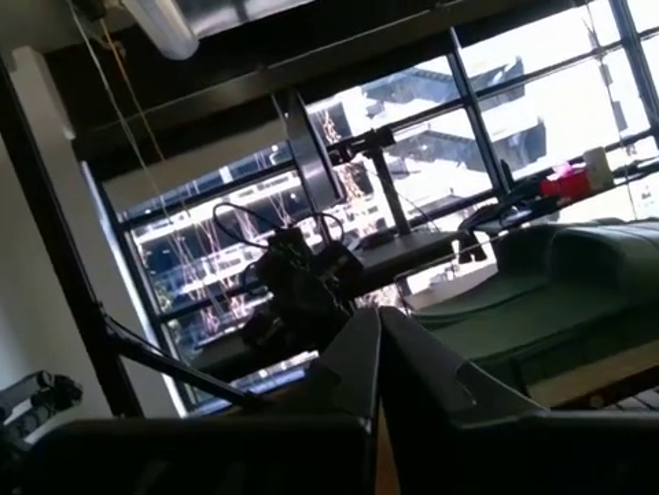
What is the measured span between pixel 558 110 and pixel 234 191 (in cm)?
284.6

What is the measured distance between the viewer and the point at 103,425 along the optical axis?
35mm

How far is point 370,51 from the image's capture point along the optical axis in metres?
3.572

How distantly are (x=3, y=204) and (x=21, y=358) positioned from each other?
3.935ft

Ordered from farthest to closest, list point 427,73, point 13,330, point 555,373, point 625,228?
point 427,73 > point 13,330 > point 625,228 > point 555,373

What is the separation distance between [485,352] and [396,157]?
11.673ft

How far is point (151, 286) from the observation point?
3.712m

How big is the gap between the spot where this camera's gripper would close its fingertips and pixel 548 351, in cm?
20.7

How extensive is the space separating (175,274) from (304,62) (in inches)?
79.72

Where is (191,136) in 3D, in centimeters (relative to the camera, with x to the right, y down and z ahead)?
(-112.2, -90.1, 364.3)

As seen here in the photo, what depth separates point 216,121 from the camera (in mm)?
3632

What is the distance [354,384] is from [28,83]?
4.230 metres

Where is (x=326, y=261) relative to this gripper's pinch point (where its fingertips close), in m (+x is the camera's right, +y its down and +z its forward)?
(-0.017, 0.002, 0.537)

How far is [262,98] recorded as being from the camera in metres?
3.614

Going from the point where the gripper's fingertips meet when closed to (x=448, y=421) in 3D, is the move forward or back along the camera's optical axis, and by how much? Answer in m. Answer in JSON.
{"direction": "back", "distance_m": 0.052}

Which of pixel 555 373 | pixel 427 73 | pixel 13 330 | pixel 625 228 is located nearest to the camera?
pixel 555 373

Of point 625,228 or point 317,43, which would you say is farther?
point 317,43

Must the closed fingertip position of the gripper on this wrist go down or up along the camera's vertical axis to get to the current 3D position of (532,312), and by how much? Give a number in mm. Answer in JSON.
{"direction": "down", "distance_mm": 28}

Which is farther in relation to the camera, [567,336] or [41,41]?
[41,41]

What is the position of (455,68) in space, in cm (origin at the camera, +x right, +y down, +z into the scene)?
(106.1, -151.0, 371.6)

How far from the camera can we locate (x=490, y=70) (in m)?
3.746

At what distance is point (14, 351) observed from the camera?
3.186m

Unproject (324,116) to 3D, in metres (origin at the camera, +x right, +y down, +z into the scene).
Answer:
(-0.037, -1.087, 3.692)

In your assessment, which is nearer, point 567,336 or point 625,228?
point 567,336

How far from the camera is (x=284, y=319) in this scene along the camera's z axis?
2.091 feet

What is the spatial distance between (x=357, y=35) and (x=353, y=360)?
3.923m

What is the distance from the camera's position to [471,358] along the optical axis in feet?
0.915
